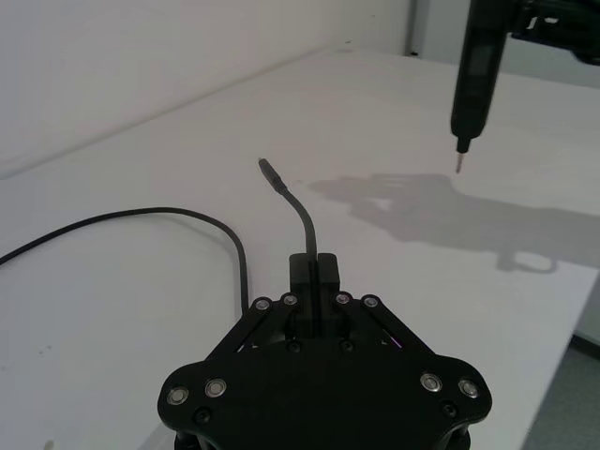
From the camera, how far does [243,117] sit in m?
0.493

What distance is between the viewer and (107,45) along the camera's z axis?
428 millimetres

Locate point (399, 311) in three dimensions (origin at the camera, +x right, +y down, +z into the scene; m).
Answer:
(0.066, 0.055, 0.240)

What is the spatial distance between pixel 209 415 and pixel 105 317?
19.2cm

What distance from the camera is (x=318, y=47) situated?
702mm

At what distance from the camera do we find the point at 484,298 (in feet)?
0.802

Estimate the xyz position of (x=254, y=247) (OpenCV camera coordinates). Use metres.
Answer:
(-0.036, 0.016, 0.297)

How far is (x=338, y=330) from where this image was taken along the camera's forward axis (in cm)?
14.3

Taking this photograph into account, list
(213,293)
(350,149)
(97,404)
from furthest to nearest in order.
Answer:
(350,149) → (213,293) → (97,404)

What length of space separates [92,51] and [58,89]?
5.9 centimetres

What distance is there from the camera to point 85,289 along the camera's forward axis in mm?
271

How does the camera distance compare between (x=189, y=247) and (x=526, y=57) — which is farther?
(x=526, y=57)

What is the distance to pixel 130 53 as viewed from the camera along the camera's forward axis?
45.3cm

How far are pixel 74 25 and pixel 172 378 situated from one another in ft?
1.454

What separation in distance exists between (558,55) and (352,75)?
34.2cm

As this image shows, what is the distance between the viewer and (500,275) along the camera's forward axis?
25.9cm

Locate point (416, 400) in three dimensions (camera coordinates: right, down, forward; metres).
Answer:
(0.030, 0.045, 0.094)

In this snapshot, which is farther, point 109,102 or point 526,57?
point 526,57

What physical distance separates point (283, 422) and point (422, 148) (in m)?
0.369

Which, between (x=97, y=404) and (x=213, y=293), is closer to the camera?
(x=97, y=404)

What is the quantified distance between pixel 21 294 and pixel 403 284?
0.918 feet

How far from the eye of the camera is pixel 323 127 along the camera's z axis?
1.489 ft

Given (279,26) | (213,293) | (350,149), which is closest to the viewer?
(213,293)
